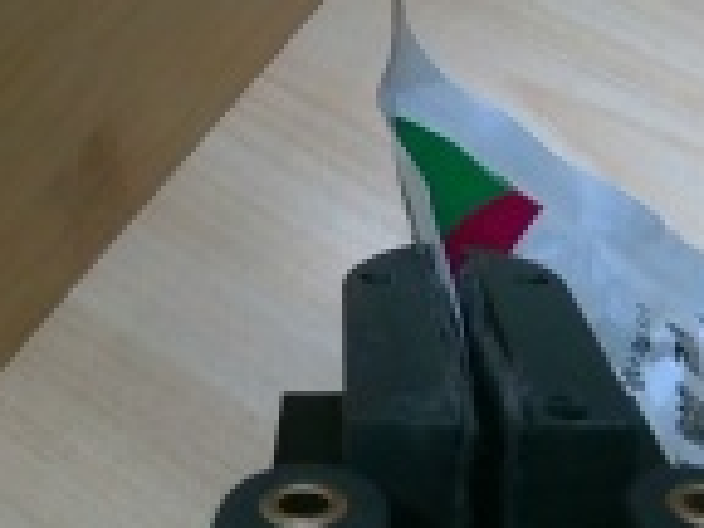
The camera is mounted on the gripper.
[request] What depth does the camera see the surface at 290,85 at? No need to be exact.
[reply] 17 centimeters
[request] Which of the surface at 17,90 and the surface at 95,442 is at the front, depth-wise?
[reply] the surface at 17,90
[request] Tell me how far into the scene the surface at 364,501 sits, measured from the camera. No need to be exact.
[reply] 7 centimeters
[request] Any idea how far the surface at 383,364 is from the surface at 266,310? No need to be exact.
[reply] 7 centimeters
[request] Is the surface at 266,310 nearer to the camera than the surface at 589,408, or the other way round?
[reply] the surface at 589,408
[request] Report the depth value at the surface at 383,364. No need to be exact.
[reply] 8 centimeters
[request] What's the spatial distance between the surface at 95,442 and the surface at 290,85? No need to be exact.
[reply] 7 centimeters
